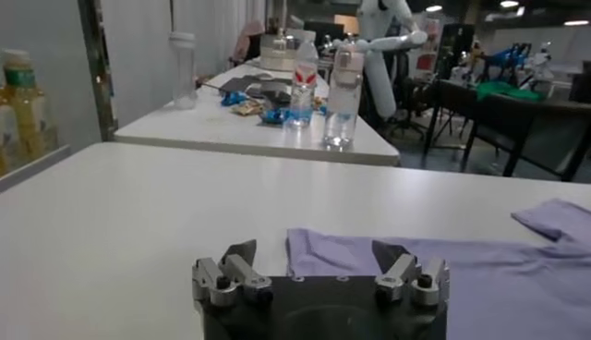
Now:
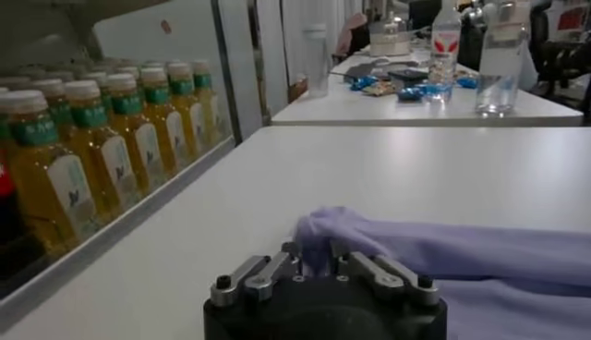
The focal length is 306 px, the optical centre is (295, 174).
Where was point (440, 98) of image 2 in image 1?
[299, 124]
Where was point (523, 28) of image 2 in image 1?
[358, 75]
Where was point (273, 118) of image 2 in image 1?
[118, 131]
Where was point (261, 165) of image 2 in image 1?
[68, 196]
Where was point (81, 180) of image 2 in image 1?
out of view
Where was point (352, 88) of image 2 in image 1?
[223, 102]
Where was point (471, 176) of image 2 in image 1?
[287, 216]
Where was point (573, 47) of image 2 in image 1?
[424, 85]
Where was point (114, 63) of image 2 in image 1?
out of view
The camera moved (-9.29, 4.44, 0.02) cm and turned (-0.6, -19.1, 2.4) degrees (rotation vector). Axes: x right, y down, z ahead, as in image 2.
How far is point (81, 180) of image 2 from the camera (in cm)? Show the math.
Same point in image 1: out of view, so can't triangulate
Depth ≈ 39.7 cm
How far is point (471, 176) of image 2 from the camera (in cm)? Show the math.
Same point in image 1: (287, 216)
Lens distortion: small
Corrected for the turn = (287, 216) rotated by (0.6, 19.1, -2.4) degrees = (394, 213)
Shift in x = 394 - 471 = -77 px
Pixels from centre = 394 - 295 = 99 px
Depth = (focal length · move right - pixels from centre · move ahead) / shift = (306 · (-9.29) - 99 · 0.02) / (-77) = (-2842.74 - 1.98) / (-77) = -2844.72 / (-77) = 36.9 cm
